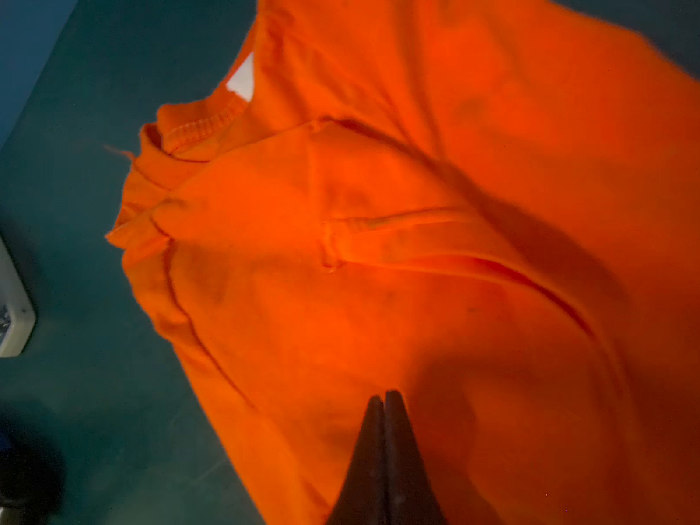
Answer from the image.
Say how much deeper pixel (446, 173) sits than pixel (393, 471). Answer: Roughly 1.7 inches.
Please tell me the depth of pixel (92, 438) as seen from the camera. Answer: 8.5 inches or so.
Farther one, pixel (180, 72) or pixel (53, 40)? Answer: The more distant is pixel (53, 40).
Give me the depth of pixel (451, 66). Answer: Pixel (451, 66) sits about 4.4 inches away.
Need depth of pixel (348, 242) from the camera. Answer: Depth: 4.5 inches.
Between pixel (348, 242) and pixel (393, 471), what's the distance? Answer: Roughly 2.8 inches.
